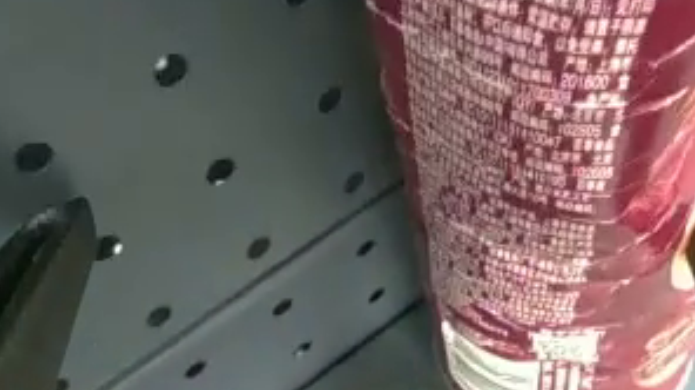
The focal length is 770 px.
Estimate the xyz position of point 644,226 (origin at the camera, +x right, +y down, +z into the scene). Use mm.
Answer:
(47, 5, 124)

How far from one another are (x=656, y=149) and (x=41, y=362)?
0.09m

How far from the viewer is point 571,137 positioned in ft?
0.36

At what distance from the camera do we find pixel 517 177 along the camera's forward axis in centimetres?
11.8

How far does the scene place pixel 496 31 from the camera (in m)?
0.10

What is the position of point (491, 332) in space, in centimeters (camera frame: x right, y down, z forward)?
(3.0, 2.8, 15.7)

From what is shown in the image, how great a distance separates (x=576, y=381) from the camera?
6.32 inches

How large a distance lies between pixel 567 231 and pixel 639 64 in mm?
34

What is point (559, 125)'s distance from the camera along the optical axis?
10.8cm

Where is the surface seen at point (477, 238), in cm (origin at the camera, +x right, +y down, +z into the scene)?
(2.3, 0.8, 13.7)

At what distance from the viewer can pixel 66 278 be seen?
0.11m

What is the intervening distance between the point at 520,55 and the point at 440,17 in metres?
0.01

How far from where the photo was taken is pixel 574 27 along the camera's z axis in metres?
0.10

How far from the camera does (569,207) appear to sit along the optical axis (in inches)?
4.74

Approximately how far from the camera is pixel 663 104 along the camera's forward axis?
104 mm
